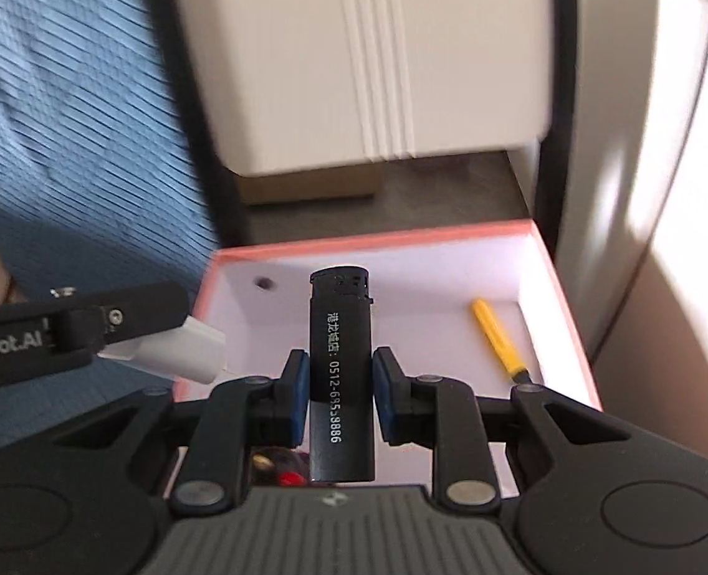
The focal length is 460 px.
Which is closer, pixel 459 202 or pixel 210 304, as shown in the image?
pixel 210 304

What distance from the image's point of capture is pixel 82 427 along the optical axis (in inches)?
2.68

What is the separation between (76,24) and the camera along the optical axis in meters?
0.297

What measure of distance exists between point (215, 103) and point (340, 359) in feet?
0.999

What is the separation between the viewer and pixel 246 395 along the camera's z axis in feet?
0.287

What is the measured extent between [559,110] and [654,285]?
23.3 cm

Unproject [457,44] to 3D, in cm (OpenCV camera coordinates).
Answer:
(8.5, -19.3, 32.4)

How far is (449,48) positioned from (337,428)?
1.045ft

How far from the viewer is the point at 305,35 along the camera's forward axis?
31.6 centimetres

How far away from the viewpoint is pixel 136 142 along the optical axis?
38.0 centimetres

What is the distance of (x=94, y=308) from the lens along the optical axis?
121mm

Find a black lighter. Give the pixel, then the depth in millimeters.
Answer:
(340, 363), 128 millimeters

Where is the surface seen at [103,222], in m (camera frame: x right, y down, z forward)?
(-0.284, -0.069, 0.458)

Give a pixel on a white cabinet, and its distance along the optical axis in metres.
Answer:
(703, 176), 0.317 metres

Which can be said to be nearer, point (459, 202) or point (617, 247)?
point (617, 247)

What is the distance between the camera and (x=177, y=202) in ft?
1.395

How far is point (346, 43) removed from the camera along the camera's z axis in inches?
12.70

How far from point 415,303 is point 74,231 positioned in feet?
1.331

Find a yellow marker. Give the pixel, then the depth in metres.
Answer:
(498, 341), 0.440 metres

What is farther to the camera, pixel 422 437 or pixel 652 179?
pixel 652 179
